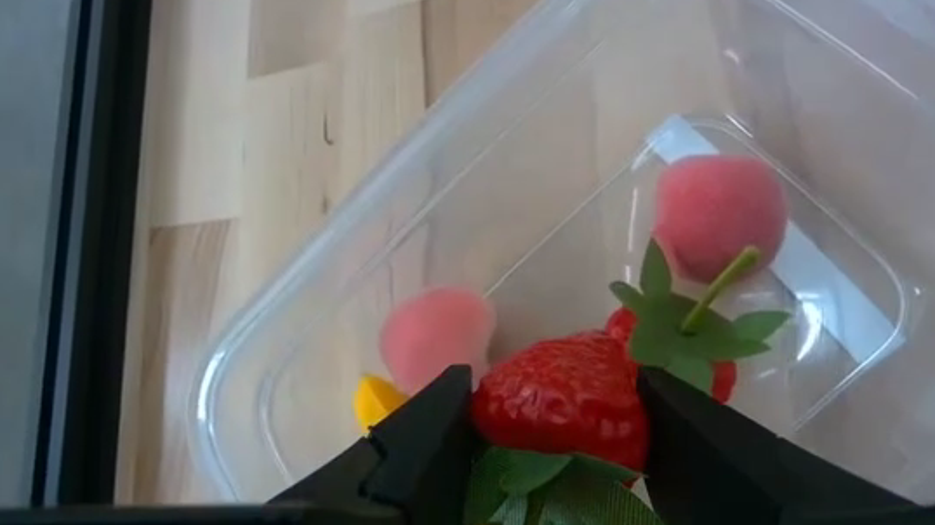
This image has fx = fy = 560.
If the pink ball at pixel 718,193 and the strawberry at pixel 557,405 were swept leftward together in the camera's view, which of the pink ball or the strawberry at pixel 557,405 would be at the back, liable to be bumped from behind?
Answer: The pink ball.
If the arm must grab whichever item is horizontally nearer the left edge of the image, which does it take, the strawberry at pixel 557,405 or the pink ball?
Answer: The strawberry.
